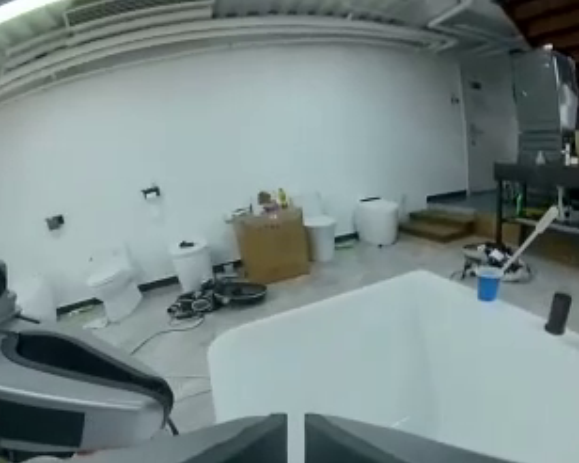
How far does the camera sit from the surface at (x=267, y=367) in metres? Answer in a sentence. From where the picture was taken, the surface at (x=267, y=367) is about 0.7 metres away.
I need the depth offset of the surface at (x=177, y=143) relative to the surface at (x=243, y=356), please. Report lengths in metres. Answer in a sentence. Compared with the surface at (x=243, y=356), the surface at (x=177, y=143) is farther from the lens by 2.2 metres.
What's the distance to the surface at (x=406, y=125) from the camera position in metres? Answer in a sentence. In this image, the depth of the surface at (x=406, y=125) is roughly 3.6 metres.
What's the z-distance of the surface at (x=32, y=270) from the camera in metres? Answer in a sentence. Relative to the camera, the surface at (x=32, y=270) sits at a depth of 2.5 metres.
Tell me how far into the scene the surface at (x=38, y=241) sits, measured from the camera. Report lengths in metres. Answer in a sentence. The range from the camera to the surface at (x=38, y=241) is 2.5 metres.
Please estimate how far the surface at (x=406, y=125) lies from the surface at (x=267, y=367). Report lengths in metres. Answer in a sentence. The segment joining the surface at (x=406, y=125) and the surface at (x=267, y=367) has a length of 3.8 metres.
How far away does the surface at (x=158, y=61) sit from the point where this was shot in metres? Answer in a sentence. In camera coordinates, the surface at (x=158, y=61) has a depth of 2.7 metres.
